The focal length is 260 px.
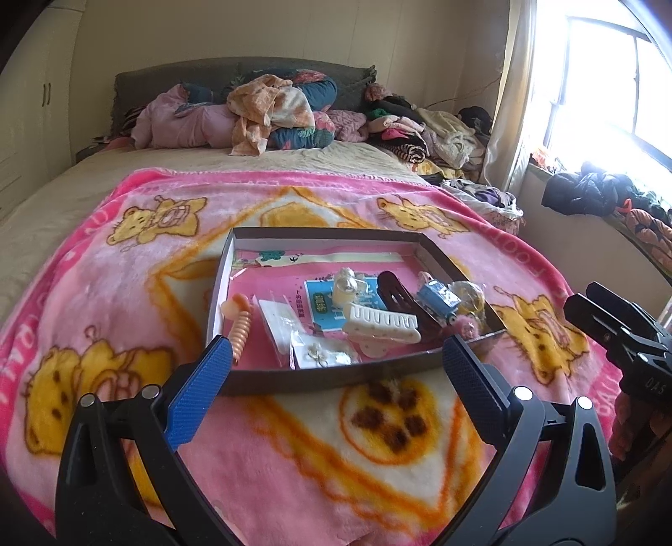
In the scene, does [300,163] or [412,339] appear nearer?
[412,339]

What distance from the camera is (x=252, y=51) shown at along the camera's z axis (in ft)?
4.863

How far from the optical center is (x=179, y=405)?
0.203 feet

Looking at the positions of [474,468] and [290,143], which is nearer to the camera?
[474,468]

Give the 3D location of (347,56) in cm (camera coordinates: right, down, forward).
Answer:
(10.2, -180.3, 167.5)

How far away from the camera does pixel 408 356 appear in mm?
200

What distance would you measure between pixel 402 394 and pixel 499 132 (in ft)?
6.502

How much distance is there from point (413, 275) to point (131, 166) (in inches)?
45.98

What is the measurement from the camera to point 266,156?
94.1 cm

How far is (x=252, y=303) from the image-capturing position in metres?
0.270

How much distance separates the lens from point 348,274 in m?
0.291

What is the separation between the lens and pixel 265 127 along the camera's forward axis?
99.9cm

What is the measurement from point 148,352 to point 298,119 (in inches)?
44.12

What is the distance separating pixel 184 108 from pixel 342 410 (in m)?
1.467

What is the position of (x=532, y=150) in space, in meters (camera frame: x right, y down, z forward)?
(1.476, -0.870, 1.367)

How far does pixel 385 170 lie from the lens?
0.982 m

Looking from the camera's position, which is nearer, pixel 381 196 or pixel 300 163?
pixel 381 196
